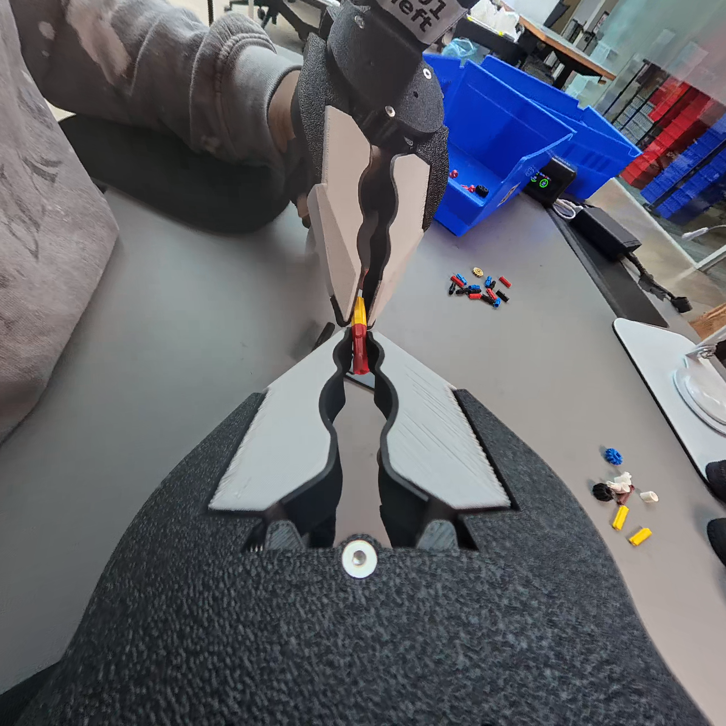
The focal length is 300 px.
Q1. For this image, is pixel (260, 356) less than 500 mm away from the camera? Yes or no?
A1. yes

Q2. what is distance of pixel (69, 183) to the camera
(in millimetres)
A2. approx. 180 mm

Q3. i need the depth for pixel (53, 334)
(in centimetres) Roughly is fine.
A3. approx. 16 cm

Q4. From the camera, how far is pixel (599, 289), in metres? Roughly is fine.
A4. approx. 0.44 m

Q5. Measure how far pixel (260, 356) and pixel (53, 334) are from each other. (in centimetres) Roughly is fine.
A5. approx. 10 cm

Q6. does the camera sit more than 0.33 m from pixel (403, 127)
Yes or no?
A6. no

